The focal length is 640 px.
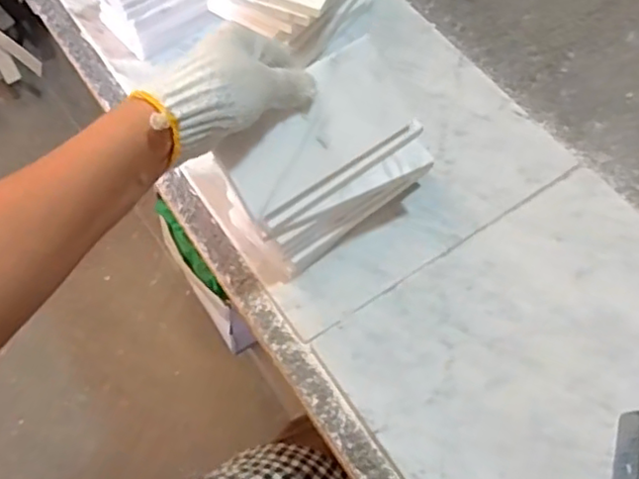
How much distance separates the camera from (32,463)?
123.2 cm

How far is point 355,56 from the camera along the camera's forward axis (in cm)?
47.9

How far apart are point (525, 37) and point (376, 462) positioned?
467 mm

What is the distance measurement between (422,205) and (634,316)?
0.189 m

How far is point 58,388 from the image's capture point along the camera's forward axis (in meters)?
1.313

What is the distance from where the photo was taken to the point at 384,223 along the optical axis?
561 mm

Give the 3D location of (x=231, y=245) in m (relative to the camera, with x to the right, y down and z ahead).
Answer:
(-0.076, 0.005, 0.547)

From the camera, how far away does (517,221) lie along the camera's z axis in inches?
22.36

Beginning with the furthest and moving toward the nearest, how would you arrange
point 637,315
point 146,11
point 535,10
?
point 535,10 > point 146,11 > point 637,315

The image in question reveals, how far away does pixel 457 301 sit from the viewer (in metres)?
0.529

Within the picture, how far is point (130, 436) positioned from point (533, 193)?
3.244ft

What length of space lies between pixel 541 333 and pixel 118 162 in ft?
1.142

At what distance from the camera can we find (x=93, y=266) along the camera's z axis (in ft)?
4.689

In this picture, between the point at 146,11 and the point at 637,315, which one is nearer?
the point at 637,315

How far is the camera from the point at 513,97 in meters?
0.646

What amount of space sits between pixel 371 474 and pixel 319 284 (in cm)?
14.9

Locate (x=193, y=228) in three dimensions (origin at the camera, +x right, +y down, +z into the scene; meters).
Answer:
(-0.112, -0.010, 0.561)

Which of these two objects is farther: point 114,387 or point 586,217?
point 114,387

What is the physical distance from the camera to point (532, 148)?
2.000 feet

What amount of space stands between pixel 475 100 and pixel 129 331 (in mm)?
985

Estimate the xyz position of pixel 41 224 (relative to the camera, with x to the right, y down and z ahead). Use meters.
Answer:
(-0.151, -0.008, 0.340)

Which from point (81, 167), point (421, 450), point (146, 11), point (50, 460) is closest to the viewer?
point (81, 167)

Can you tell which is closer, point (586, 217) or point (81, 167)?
point (81, 167)
